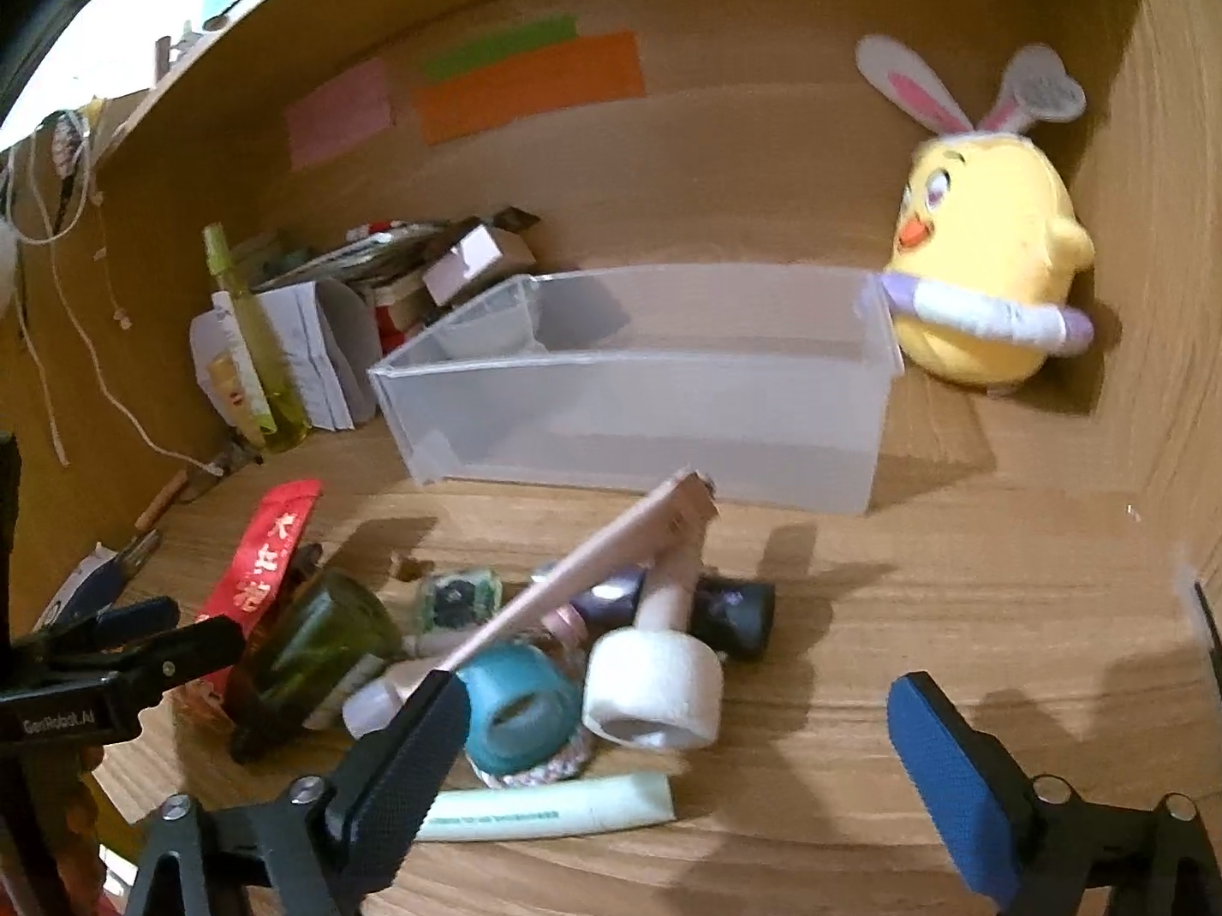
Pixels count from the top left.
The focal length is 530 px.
> Which is safer from a crop that removes the top part of the photo, the yellow plush chick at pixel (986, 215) or the white bandage roll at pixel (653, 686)?
A. the yellow plush chick
B. the white bandage roll
B
> From the camera's view, which of the two is not the rightmost: the white bandage roll or the yellow plush chick?
A. the white bandage roll
B. the yellow plush chick
A
> In image coordinates where x increases rightward, what sign, negative or positive, does the horizontal displacement from the white bandage roll to the yellow plush chick have?
A. positive
B. negative
A
> Which of the yellow plush chick or the white bandage roll could the wrist camera touch with a longer straight move?
A. the white bandage roll
B. the yellow plush chick
B
